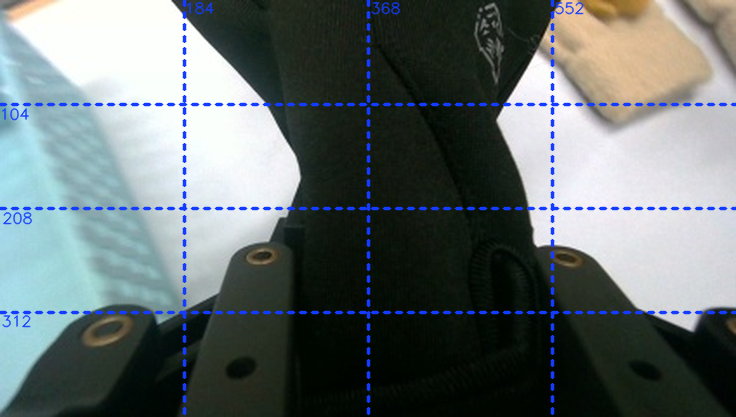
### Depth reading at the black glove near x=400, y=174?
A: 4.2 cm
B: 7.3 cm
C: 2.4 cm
B

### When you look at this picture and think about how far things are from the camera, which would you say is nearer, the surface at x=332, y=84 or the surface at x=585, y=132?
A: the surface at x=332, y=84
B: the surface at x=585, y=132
A

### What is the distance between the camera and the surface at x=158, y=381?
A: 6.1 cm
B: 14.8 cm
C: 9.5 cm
A

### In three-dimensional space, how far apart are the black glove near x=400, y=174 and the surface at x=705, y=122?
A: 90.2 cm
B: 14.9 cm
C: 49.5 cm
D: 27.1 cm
D

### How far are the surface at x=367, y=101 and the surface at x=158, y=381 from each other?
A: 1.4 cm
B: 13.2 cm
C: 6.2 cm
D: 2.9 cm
C

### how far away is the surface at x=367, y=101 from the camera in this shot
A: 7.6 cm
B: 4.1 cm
A

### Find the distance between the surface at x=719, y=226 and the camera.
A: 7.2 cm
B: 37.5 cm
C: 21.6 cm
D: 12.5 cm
C

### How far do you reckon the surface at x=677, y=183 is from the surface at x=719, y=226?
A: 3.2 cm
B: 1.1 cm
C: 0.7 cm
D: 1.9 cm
A

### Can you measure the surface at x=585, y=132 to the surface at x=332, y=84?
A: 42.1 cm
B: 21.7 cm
B

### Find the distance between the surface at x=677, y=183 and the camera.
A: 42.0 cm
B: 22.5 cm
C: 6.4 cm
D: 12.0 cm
B

